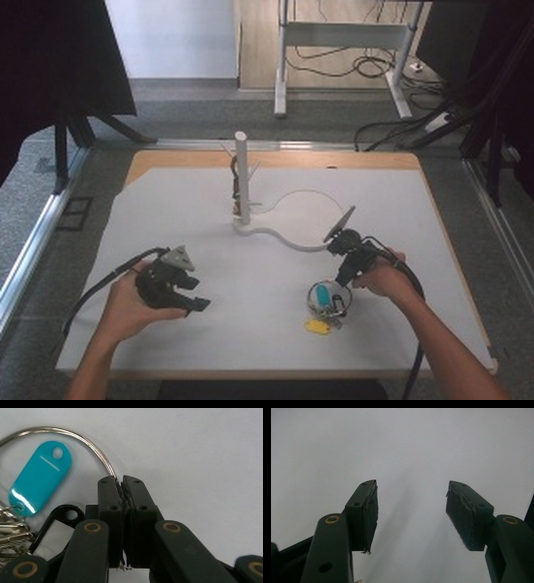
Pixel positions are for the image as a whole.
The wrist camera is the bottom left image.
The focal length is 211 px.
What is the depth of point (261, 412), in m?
0.112
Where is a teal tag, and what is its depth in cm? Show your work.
Location: (41, 479)
Edges: (17, 512), (63, 444)
Span in pixels = √((63 - 17)² + (512 - 444)²) = 82 px
True span ≈ 4.6 cm
Distance = focal length × true span / span in pixels = 211 × 4.6 / 82 = 11.8 cm
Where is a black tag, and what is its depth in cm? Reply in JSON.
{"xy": [58, 522], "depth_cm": 9.6}
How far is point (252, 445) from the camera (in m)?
0.115
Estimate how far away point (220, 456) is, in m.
0.117
